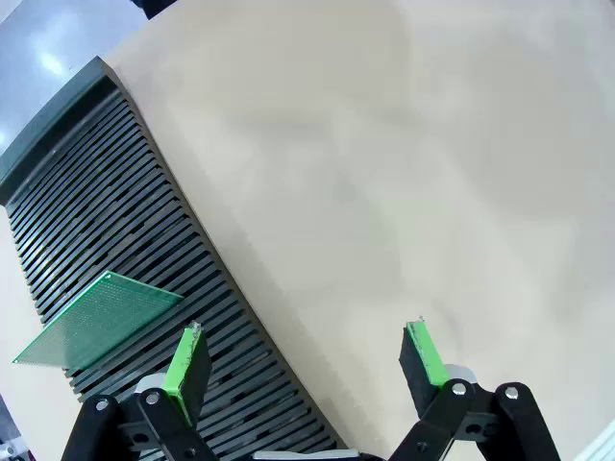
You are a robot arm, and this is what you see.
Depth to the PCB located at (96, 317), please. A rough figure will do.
0.18m

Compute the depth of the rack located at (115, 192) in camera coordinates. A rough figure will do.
0.25m

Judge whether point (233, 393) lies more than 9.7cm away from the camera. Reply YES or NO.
YES

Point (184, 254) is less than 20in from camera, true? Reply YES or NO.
YES

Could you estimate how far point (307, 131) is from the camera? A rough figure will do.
0.26m

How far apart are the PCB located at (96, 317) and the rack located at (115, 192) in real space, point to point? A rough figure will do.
0.11m

